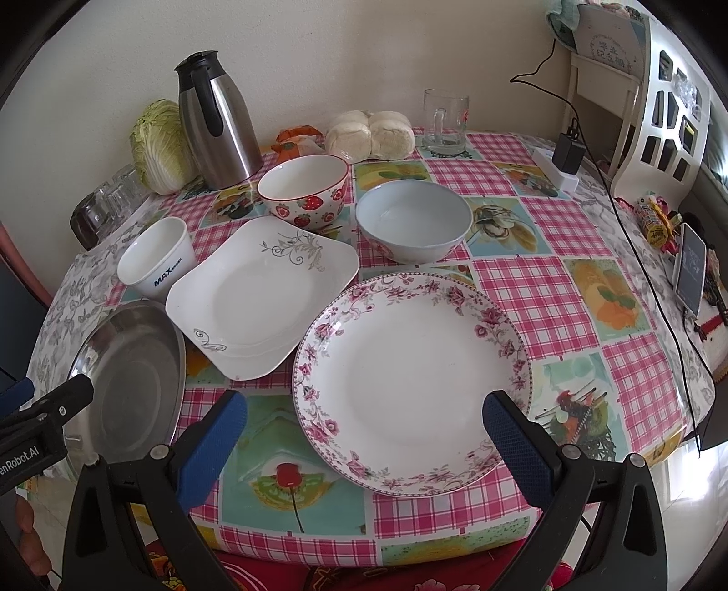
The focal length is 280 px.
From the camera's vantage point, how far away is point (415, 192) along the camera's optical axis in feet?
0.955

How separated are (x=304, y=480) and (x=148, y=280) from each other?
263 millimetres

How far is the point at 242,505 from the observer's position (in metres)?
0.165

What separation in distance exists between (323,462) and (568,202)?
501 mm

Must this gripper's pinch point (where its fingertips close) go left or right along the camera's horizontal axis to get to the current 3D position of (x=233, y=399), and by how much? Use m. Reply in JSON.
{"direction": "left", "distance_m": 0.049}

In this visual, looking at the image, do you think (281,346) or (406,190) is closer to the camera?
(281,346)

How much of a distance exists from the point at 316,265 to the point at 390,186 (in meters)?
0.121

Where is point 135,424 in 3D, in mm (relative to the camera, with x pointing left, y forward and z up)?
(241, 205, -120)

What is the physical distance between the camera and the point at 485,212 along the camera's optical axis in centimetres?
33.2

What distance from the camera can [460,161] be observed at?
0.417 m

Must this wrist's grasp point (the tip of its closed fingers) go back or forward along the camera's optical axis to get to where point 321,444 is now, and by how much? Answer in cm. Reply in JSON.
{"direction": "forward", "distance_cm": 4.3}

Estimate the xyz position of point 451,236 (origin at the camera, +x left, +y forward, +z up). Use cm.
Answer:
(-8.8, 26.0, 7.6)

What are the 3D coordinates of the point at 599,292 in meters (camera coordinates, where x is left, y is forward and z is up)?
(-0.287, 0.247, 0.024)

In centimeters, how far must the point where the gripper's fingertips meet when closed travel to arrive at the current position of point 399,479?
8.8

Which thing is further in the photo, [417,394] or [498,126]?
[498,126]

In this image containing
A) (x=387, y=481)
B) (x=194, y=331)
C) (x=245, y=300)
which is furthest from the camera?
(x=245, y=300)

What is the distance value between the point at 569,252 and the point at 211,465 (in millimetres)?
404

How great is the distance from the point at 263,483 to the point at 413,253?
22.7cm

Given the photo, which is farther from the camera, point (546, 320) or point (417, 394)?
point (546, 320)

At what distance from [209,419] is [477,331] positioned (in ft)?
0.701

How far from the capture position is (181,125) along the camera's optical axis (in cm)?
34.2

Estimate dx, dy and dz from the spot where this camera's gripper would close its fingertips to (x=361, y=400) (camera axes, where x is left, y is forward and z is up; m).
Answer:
(0.002, 0.081, -0.032)

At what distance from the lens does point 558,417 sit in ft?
0.603

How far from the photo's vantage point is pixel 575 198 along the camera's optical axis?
1.151ft

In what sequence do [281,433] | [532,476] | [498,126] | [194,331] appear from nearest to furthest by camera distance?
[532,476]
[281,433]
[194,331]
[498,126]

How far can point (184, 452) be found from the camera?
0.061m

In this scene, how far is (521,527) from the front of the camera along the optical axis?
5.38 inches
